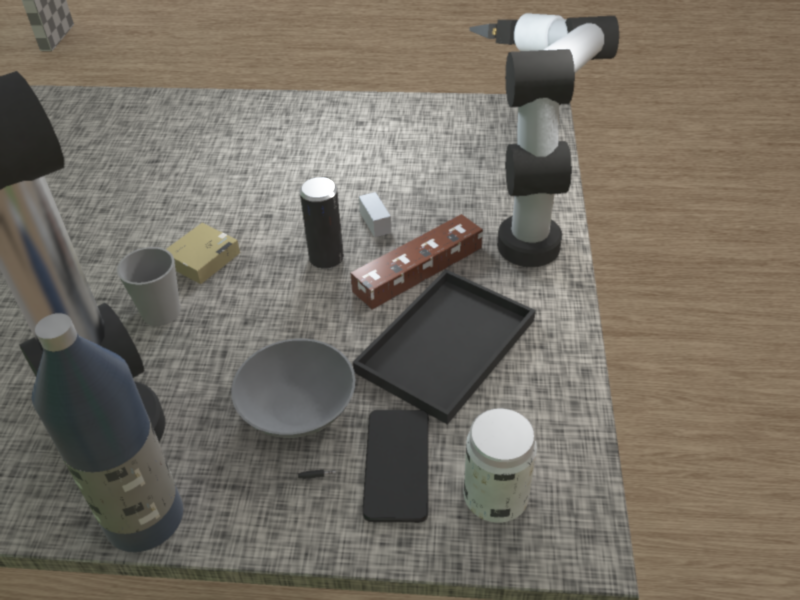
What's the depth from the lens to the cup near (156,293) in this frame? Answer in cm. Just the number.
106.3
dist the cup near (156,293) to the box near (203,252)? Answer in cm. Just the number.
13.8
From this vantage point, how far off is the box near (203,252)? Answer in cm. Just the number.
118.2
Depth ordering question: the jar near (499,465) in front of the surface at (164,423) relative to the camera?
Yes
